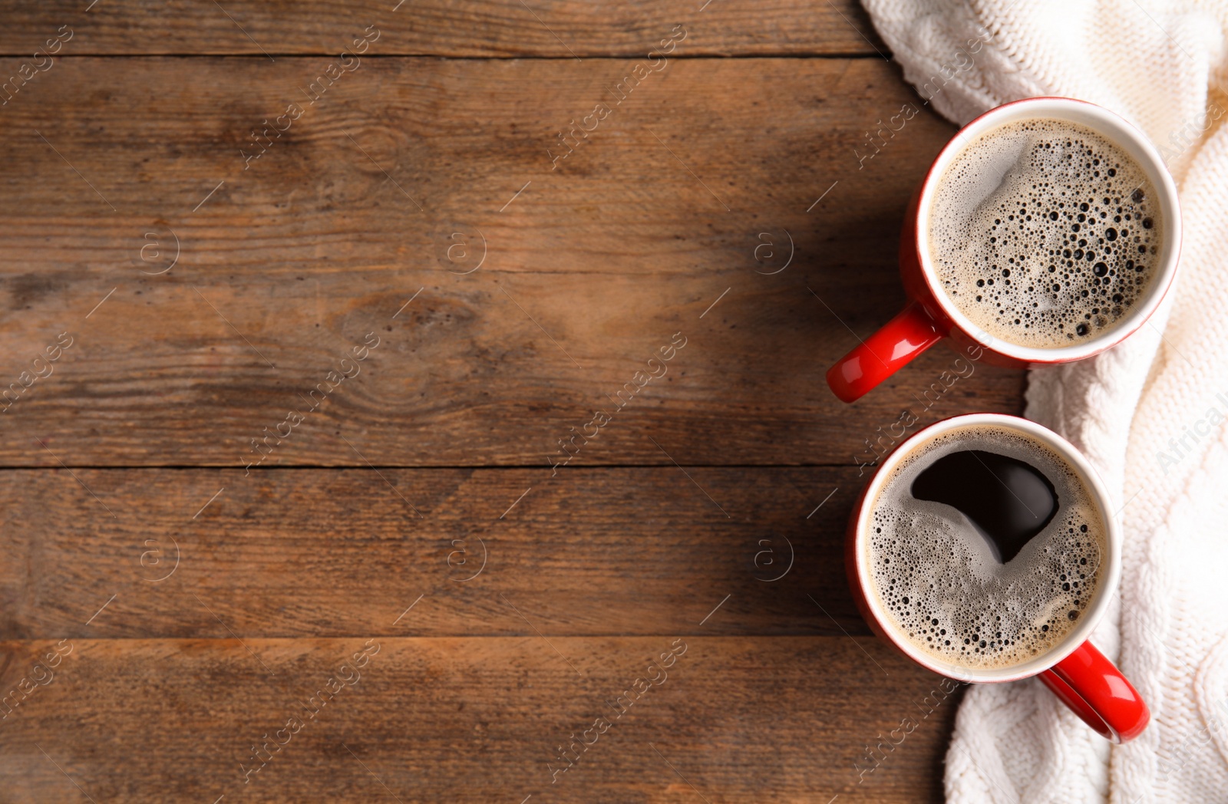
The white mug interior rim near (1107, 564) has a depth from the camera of 11 inches.
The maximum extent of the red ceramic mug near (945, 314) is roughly 5 inches.
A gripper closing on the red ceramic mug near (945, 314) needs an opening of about 3 inches.
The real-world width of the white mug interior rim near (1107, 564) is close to 3 inches.
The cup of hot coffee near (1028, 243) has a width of 3 inches.
